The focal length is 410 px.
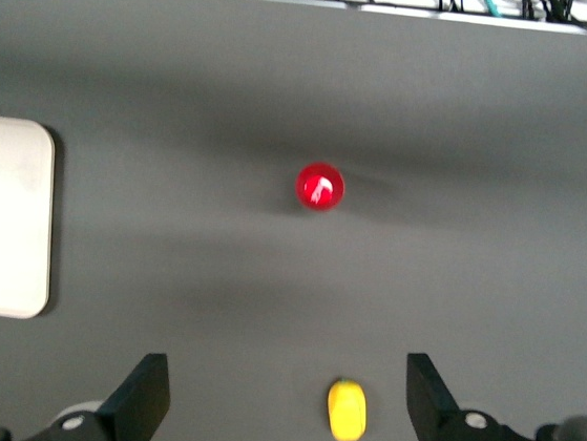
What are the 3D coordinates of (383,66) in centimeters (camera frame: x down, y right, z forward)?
(-19.5, 11.4, 50.7)

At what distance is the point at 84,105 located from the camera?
0.537 meters

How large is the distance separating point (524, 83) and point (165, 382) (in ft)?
1.775

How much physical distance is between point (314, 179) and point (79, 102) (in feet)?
1.214

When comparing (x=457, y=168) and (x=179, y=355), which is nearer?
(x=457, y=168)

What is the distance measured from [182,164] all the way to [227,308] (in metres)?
0.202

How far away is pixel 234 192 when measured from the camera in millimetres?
537

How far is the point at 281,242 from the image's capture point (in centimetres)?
54.0

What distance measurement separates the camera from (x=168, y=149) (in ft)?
1.759

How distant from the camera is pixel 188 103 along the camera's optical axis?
528mm

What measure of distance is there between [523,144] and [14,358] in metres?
0.756

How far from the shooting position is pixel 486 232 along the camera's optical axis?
1.710ft

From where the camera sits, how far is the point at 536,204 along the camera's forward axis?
513 mm

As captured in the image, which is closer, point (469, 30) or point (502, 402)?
point (469, 30)

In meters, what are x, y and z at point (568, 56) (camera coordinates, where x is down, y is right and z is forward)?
(-0.207, 0.345, 0.491)

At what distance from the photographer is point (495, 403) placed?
0.546m

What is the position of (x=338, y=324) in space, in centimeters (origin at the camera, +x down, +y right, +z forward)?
(14.2, 6.1, 54.8)

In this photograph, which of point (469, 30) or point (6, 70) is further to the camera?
point (6, 70)

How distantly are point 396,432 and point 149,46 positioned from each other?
24.29 inches

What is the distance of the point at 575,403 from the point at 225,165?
579mm

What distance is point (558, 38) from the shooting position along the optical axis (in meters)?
0.489
